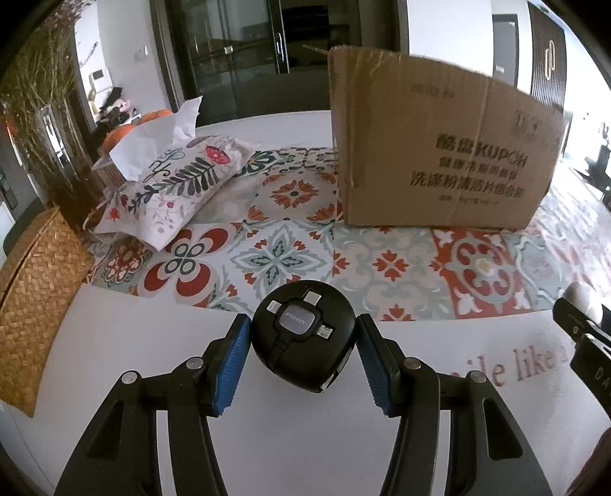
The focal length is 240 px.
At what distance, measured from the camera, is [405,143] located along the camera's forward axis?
5.49 inches

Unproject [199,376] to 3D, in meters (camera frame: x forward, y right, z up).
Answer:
(0.066, -0.035, -0.039)

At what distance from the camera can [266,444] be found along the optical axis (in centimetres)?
10.1

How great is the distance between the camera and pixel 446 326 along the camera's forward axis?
0.136 meters

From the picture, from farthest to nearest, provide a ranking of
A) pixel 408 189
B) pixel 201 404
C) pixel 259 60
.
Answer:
pixel 259 60
pixel 408 189
pixel 201 404

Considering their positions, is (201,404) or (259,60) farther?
(259,60)

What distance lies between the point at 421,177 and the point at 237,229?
17.3cm

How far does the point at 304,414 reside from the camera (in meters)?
0.112

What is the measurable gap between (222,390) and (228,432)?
74mm

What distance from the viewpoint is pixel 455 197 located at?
168 mm

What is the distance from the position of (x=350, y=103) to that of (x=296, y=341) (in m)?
0.142

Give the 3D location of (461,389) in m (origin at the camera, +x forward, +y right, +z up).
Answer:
(0.058, 0.055, -0.045)

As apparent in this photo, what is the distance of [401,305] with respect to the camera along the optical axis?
15.3 cm

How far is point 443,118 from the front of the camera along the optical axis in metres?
0.119

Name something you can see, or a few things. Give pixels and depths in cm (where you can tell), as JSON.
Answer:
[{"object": "woven basket", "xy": [34, 298]}, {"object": "cardboard box", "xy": [432, 153], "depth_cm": 14.1}, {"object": "patterned mat", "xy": [279, 260], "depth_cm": 19.2}, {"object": "table", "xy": [306, 439], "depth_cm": 10.2}, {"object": "black cable reel", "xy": [304, 336]}, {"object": "tissue pouch", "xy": [172, 195], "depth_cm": 20.6}]

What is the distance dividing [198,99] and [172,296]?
0.778ft

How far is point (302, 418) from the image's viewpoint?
0.364 ft

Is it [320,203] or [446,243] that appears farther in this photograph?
[320,203]
